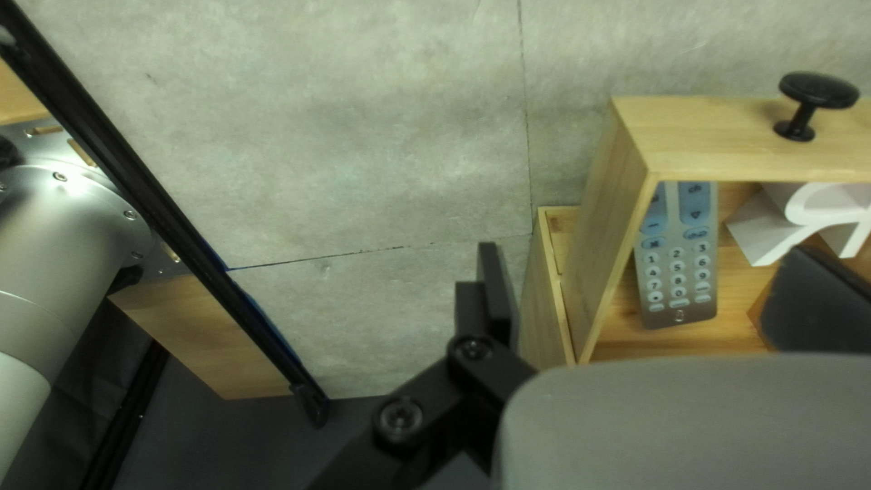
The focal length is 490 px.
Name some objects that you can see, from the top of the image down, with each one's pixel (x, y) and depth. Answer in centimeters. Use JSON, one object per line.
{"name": "gray remote control", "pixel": [675, 248], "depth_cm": 29.1}
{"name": "wooden drawer box", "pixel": [579, 303], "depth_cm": 31.3}

